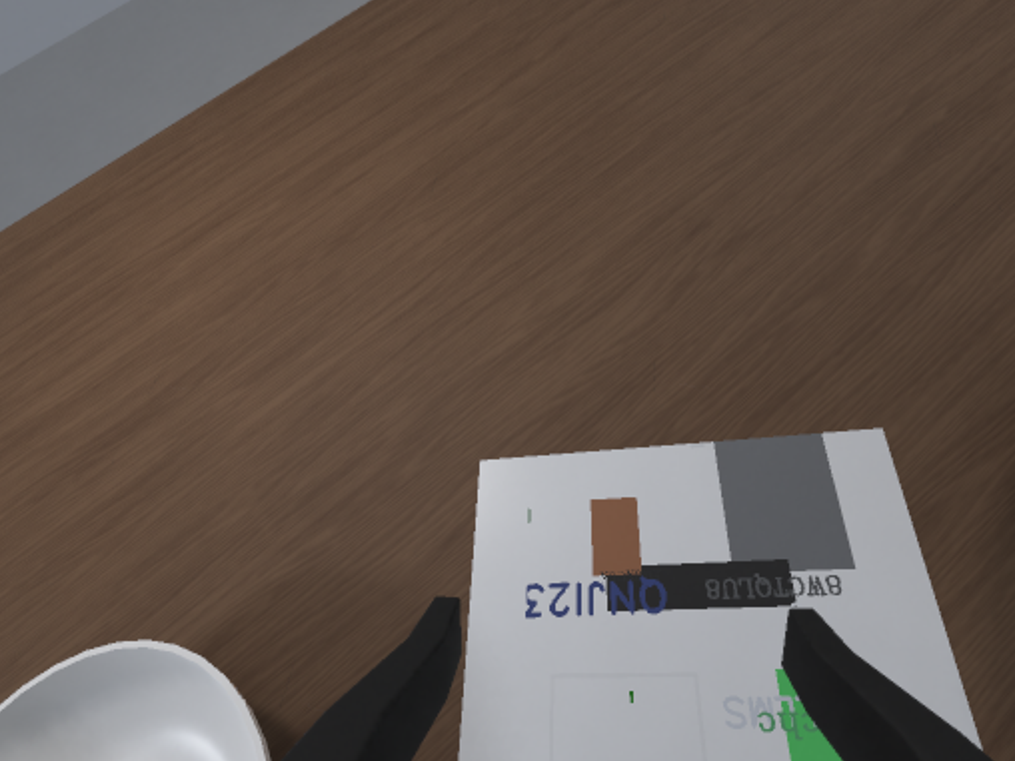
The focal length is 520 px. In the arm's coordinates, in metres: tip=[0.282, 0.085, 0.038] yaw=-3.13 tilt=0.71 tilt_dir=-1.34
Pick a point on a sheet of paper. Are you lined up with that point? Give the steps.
Sheet of paper: at (686, 632)
Going straight down, the gripper lands at: (647, 646)
Error right in the picture ~ 0.017 m
Error up in the picture ~ 0.006 m
Picture right, in the arm's axes = (cos(yaw), sin(yaw)) = (cos(-3.13), sin(-3.13)) = (-1.000, -0.012)
Picture up, in the arm's axes = (-sin(yaw), cos(yaw)) = (0.012, -1.000)
Move = error right * picture right + error up * picture up = 0.017 * (-1.000, -0.012) + 0.006 * (0.012, -1.000) = (-0.017, -0.006) m
Target = tip + move = (0.282, 0.085) + (-0.017, -0.006) = (0.265, 0.079) m
Distance to move = sqrt((-0.017)**2 + (-0.006)**2) = 0.018 m
Lined up (within 0.02 m)? 0.018 < 0.02, so yes
